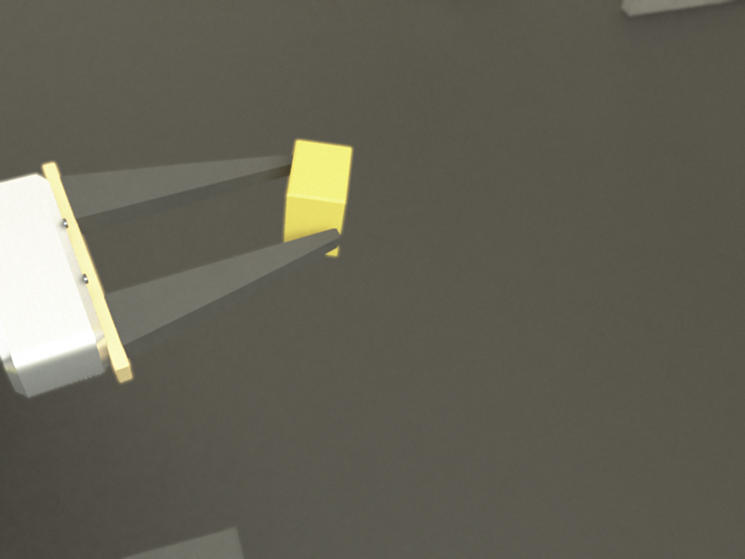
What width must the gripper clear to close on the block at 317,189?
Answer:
0.03 m.
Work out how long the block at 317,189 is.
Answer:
0.05 m.
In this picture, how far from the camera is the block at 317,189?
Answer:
0.41 m.
